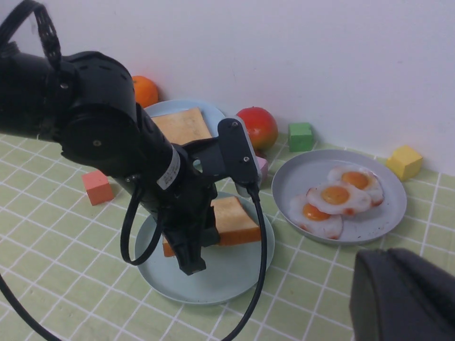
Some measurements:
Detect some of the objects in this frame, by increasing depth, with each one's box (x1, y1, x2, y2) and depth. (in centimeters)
fried egg: [288, 194, 343, 239], 59.9 cm
fried egg: [306, 181, 372, 215], 60.6 cm
yellow block: [386, 145, 423, 181], 62.7 cm
fried egg: [328, 165, 384, 206], 64.3 cm
gray plate: [272, 150, 407, 245], 67.4 cm
green block: [288, 123, 314, 152], 69.7 cm

